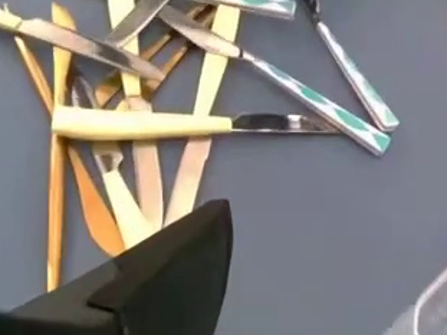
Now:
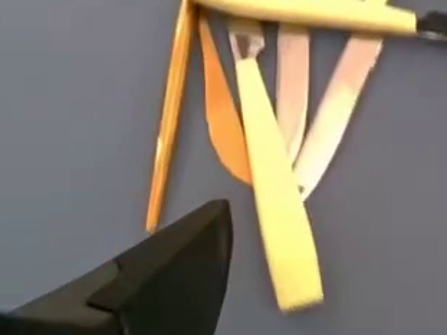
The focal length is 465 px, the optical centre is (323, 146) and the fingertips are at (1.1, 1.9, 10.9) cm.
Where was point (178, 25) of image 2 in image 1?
[52, 155]
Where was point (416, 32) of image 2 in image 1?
[232, 130]
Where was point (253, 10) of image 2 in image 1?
[111, 135]
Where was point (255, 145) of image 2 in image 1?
[126, 232]
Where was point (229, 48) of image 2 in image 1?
[95, 165]
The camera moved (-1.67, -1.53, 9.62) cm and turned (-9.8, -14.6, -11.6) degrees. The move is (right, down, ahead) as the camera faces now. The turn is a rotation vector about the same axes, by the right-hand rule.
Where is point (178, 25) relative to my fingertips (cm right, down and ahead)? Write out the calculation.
Match in image 1: (52, 155)
Lens distortion: small, but the point shifts too little to triangulate reliably
Depth ~ 21.2 cm
Right of the camera = (x - centre x) * depth / focal length = (178 - 323) * 21.2 / 465 = -6.6 cm
Down from the camera = (y - centre y) * depth / focal length = (25 - 146) * 21.2 / 465 = -5.5 cm
Offset = (right, down, depth) - fingertips = (-6.6, -5.5, 21.2) - (1.1, 1.9, 10.9) = (-7.7, -7.4, 10.3) cm
Between the fingers? no
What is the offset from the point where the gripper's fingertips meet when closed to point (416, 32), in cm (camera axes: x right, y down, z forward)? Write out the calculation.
Match in image 1: (232, 130)
Lens distortion: small
Corrected for the turn = (232, 130) rotated by (9.8, 14.6, 11.6) degrees = (364, 44)
Parallax in x = 364 - 416 = -52 px
Pixels from centre = 364 - 323 = 41 px
Depth = (focal length * move right - pixels from centre * move ahead) / parallax = (465 * (-1.67) - 41 * 9.62) / (-52) = (-776.55 - 394.42) / (-52) = -1170.97 / (-52) = 22.5 cm
Right of the camera = (x - centre x) * depth / focal length = (416 - 323) * 22.5 / 465 = 4.5 cm
Down from the camera = (y - centre y) * depth / focal length = (32 - 146) * 22.5 / 465 = -5.5 cm
Offset = (right, down, depth) - fingertips = (4.5, -5.5, 22.5) - (1.1, 1.9, 10.9) = (3.4, -7.4, 11.6) cm
Between the fingers? no
